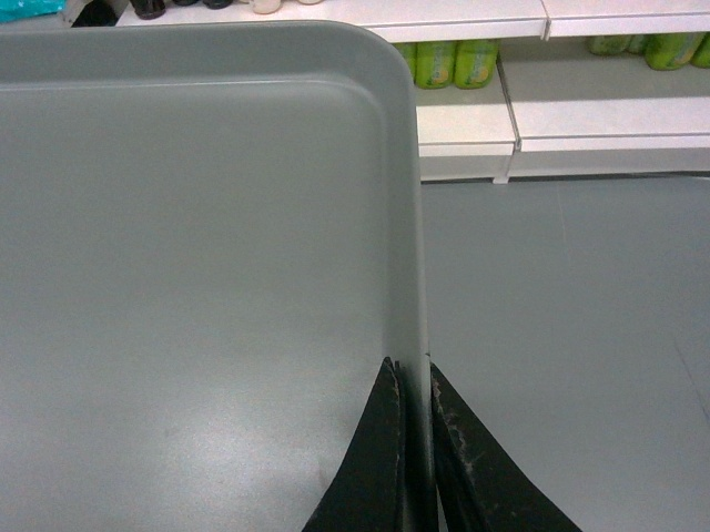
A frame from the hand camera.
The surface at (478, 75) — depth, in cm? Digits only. 114.1
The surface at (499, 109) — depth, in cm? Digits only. 113.4
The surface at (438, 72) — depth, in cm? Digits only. 114.4
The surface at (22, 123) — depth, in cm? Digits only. 16.0
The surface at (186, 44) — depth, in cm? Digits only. 15.1
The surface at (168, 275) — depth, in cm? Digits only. 11.9
